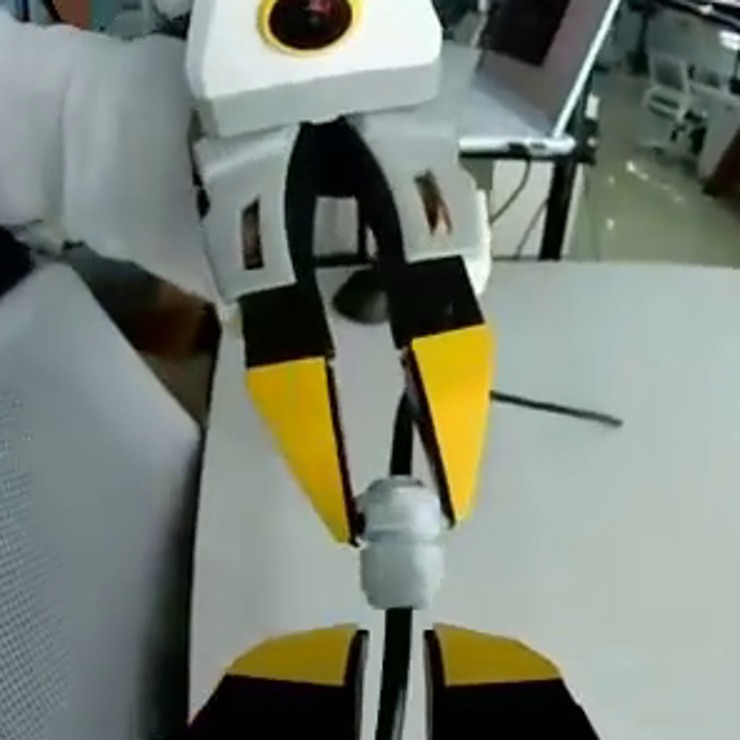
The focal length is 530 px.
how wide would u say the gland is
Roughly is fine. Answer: 2 cm
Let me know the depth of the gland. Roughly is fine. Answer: 12 cm
